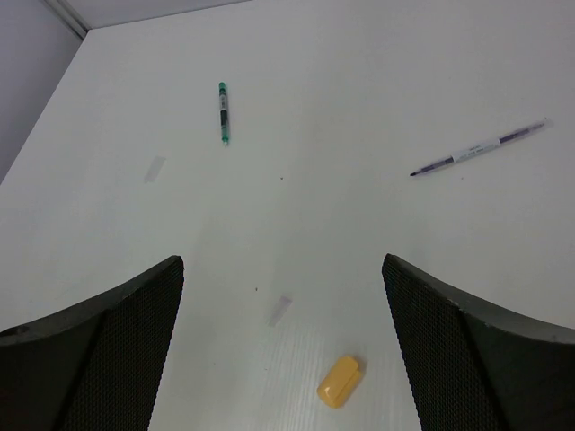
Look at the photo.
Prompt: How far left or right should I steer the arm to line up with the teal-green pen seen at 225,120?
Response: 8.2 cm to the left

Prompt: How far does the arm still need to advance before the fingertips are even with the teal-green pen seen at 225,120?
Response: roughly 34.6 cm

